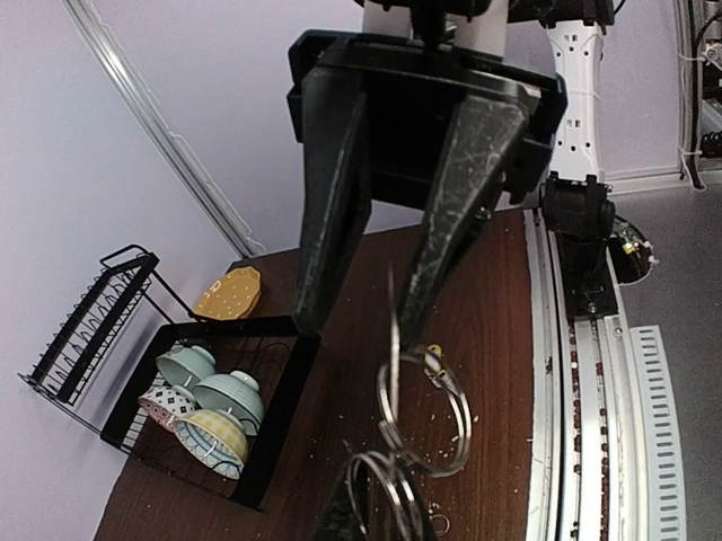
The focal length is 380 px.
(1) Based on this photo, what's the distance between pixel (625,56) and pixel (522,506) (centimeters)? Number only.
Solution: 62.5
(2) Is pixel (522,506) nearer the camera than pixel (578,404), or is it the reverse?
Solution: pixel (522,506)
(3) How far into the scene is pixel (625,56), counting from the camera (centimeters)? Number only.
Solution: 42.1
